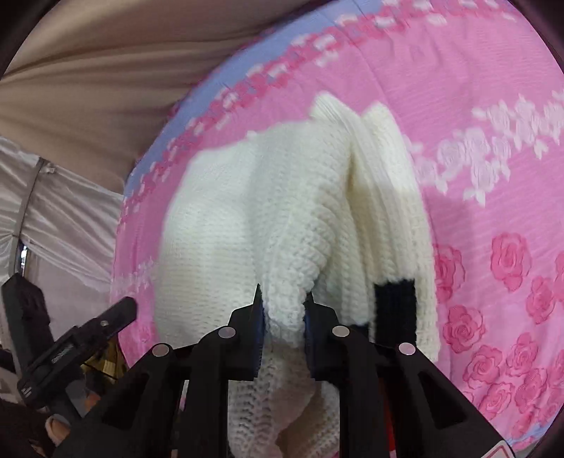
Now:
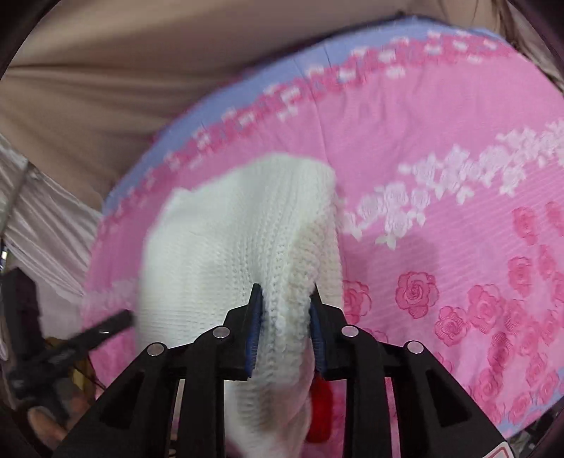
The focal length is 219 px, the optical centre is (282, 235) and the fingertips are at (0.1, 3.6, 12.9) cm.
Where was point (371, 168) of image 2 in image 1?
[442, 112]
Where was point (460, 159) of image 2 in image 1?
[528, 110]
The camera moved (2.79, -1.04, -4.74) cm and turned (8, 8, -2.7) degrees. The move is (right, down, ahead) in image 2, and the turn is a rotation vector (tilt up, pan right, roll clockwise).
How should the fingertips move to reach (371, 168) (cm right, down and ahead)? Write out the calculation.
Same point in image 1: (442, 112)
Lens distortion: too large to triangulate
Depth ≈ 19.8 cm
Right of the camera ≈ 8.8 cm
Down from the camera ≈ -6.6 cm
Offset = (right, down, depth) − fingertips = (8.8, -6.6, 19.8) − (0.1, 3.6, 12.9) = (8.7, -10.2, 6.9) cm
Would closing now pinch that exact spot? no
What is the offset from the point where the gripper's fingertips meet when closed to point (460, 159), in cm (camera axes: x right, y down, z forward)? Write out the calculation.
Same point in image 1: (528, 110)
Lens distortion: too large to triangulate
Depth ≈ 15.2 cm
Right of the camera ≈ 17.5 cm
Down from the camera ≈ -7.6 cm
Offset = (right, down, depth) − fingertips = (17.5, -7.6, 15.2) − (0.1, 3.6, 12.9) = (17.4, -11.2, 2.3) cm
Would closing now pinch that exact spot? no
